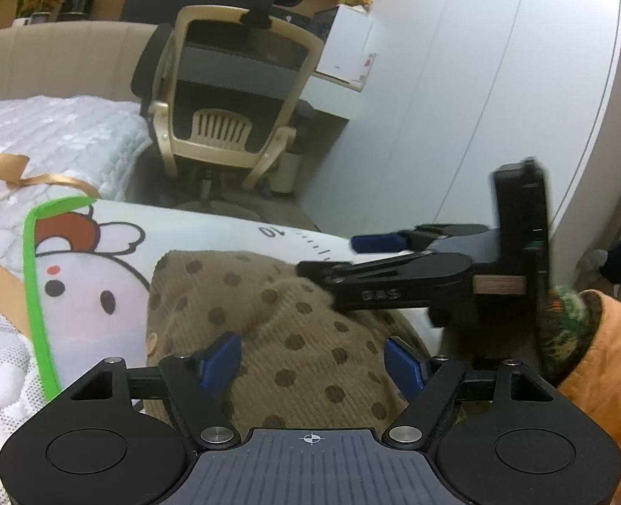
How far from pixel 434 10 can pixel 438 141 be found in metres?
0.616

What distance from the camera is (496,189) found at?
14.1 cm

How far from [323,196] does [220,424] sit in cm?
163.5

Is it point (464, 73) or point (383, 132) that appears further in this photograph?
point (383, 132)

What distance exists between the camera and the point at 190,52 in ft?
2.549

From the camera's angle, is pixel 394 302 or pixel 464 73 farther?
pixel 464 73

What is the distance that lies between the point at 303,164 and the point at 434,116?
1.003 meters

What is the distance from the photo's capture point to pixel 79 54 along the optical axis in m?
0.800

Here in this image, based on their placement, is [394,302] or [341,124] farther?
[341,124]

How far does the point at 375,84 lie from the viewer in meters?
1.294

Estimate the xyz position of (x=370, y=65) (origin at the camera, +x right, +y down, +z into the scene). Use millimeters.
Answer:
(288, -906, 1333)

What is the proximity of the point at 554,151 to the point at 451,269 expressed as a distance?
0.745 meters

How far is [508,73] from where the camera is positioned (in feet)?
2.309

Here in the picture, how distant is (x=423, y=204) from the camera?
1.040 m

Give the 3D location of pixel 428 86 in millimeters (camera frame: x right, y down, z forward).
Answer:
(435, -617, 1012)

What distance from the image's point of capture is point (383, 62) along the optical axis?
124.6 centimetres

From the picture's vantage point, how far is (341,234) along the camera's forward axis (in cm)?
149.8

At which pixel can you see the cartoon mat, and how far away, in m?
(97, 282), 0.212 m

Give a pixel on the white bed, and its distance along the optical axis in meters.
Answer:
(54, 128), 0.534 meters

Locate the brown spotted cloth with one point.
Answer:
(276,325)
